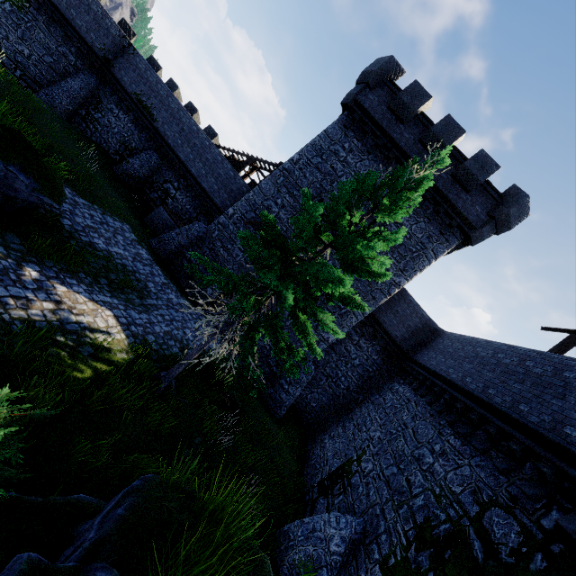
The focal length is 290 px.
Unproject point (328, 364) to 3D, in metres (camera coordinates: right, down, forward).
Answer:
(2.60, 4.94, 18.70)

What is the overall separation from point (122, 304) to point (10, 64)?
24291 mm

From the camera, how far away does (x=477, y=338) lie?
43.6 feet

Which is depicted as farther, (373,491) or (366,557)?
(373,491)

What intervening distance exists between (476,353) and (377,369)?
6953 millimetres

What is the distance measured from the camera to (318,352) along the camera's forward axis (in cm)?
809

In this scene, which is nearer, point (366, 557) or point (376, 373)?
point (366, 557)

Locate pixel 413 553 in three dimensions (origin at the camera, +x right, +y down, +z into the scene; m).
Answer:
(3.08, 6.51, 7.07)

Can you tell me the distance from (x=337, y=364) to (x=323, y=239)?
1224 centimetres

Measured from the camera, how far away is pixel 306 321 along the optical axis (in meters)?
8.31

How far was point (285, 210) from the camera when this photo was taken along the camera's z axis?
1666cm

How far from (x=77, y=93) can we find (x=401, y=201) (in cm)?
2679

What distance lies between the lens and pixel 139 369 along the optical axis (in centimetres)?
858

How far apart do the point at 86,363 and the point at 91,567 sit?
516cm

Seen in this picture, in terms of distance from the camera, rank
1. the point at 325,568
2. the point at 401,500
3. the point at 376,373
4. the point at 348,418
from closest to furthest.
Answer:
the point at 325,568 → the point at 401,500 → the point at 348,418 → the point at 376,373

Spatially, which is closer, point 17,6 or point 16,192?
point 16,192

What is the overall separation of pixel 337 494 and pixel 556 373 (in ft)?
28.0

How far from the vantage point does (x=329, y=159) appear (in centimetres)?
1653

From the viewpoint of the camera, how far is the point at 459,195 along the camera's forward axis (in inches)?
595

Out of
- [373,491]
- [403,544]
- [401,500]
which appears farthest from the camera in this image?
[373,491]

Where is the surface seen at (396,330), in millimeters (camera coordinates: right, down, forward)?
(6725, 2651, 17859)

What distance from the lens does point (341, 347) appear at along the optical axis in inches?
735

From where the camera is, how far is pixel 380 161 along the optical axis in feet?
52.5
